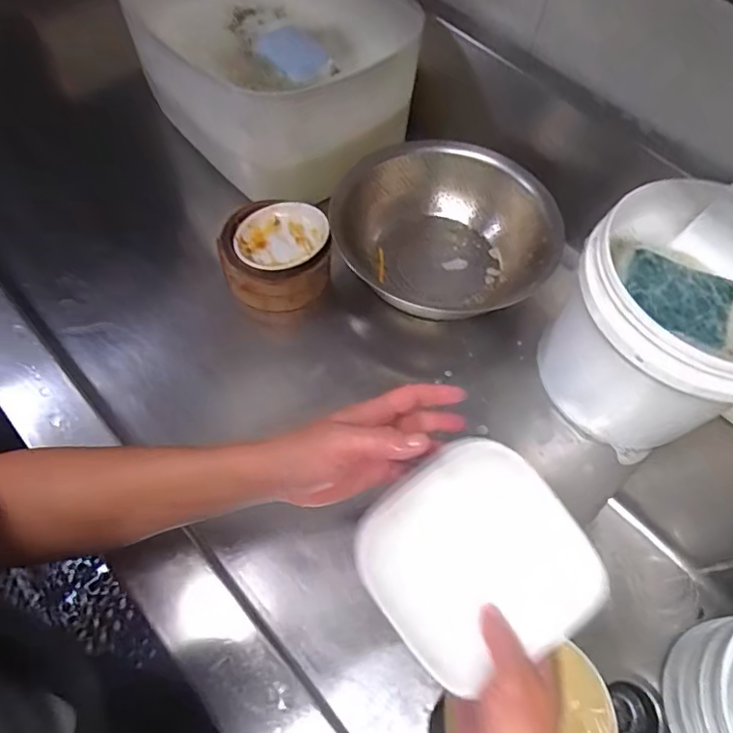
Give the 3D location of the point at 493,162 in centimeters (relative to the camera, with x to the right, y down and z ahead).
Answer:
(16.4, -26.3, 70.5)

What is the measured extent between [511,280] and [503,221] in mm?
82

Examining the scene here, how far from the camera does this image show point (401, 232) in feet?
2.413

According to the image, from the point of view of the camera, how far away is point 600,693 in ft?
2.422

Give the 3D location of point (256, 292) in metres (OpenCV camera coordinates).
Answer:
(-0.133, -0.089, 0.657)

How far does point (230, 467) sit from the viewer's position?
41.2 cm

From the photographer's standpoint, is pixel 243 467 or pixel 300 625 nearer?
pixel 243 467

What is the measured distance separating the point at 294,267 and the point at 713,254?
1.421ft

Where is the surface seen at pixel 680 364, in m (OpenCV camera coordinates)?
(0.264, -0.002, 0.460)

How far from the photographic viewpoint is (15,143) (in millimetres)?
917

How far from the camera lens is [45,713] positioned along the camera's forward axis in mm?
337

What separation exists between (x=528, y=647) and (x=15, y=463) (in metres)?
0.399

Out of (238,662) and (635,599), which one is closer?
(238,662)

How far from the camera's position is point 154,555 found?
51.3 centimetres

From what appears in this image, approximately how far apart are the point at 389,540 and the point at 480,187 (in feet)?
1.661

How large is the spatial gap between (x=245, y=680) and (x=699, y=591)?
70.3cm

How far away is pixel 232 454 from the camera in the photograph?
1.373ft

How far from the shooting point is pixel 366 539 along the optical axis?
40.6 centimetres

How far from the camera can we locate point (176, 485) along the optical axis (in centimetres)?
40.7

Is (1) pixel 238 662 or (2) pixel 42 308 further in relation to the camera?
(2) pixel 42 308

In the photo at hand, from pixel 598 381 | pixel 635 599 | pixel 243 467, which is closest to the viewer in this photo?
pixel 243 467

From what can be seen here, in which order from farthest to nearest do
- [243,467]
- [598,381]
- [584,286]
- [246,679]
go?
[598,381] → [584,286] → [246,679] → [243,467]

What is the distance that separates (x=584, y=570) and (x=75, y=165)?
0.982m
